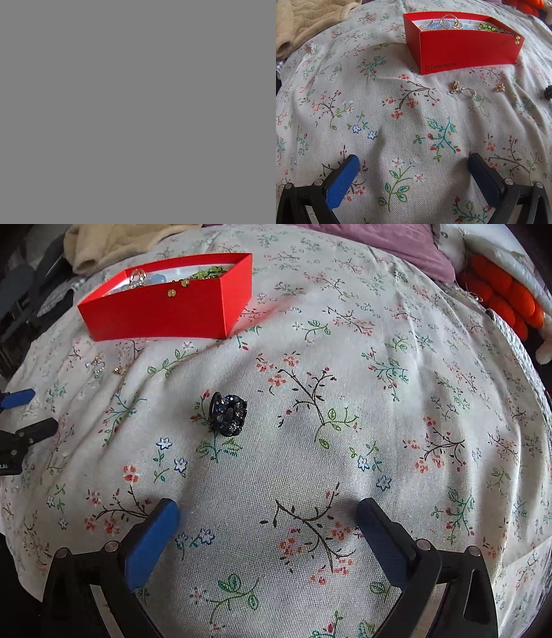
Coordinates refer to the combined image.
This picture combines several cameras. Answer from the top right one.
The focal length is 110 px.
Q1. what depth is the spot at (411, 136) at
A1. 0.109 meters

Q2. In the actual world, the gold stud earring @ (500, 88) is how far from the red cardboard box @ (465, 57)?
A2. 0.061 meters

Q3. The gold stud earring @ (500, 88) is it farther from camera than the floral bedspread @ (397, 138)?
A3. Yes

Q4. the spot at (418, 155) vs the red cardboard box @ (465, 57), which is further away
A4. The red cardboard box @ (465, 57)

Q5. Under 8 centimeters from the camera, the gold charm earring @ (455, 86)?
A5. No

